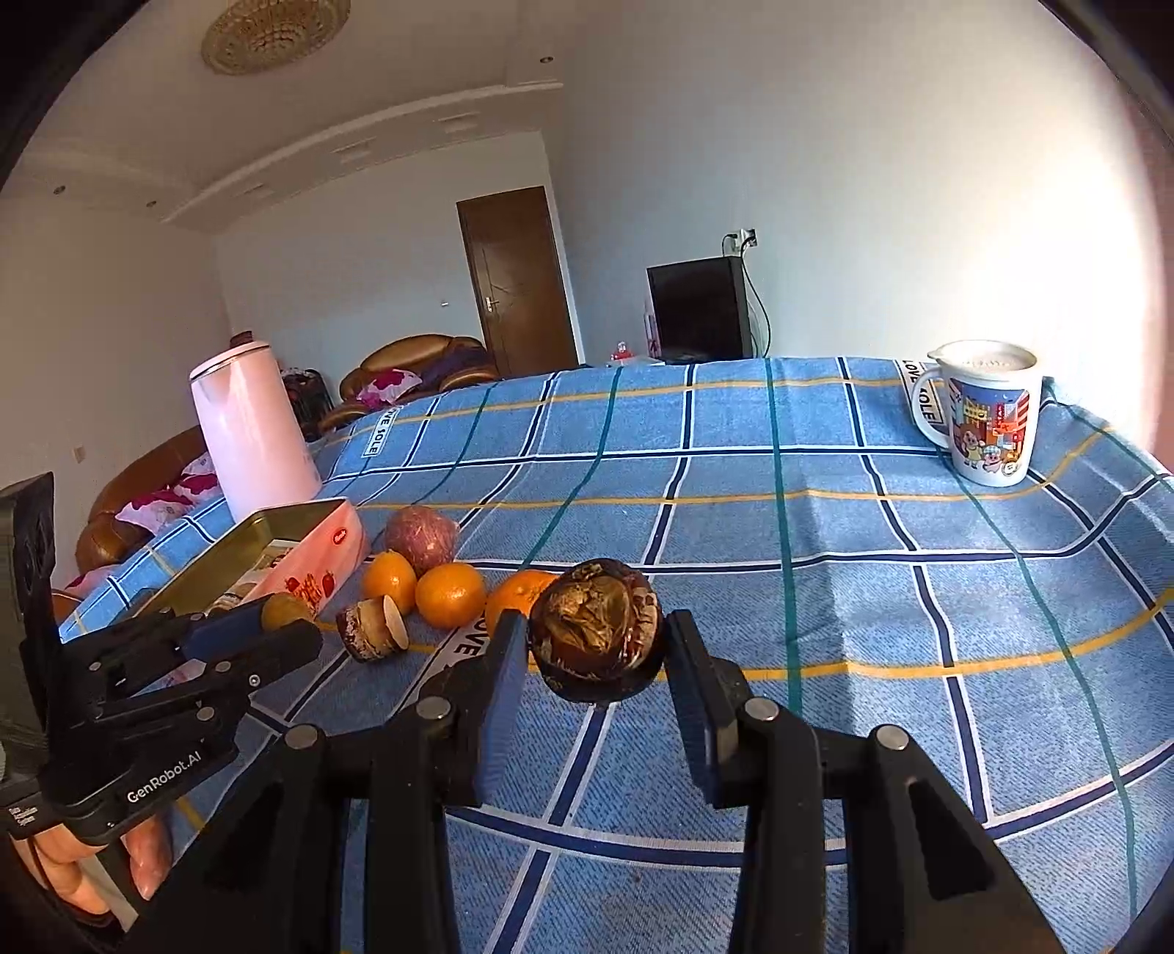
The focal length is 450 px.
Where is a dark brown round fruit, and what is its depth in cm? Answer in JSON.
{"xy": [596, 643], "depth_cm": 10.3}
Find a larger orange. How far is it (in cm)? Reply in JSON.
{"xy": [450, 594], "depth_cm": 22.6}
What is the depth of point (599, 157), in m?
2.422
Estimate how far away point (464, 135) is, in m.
3.053
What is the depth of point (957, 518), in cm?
22.6
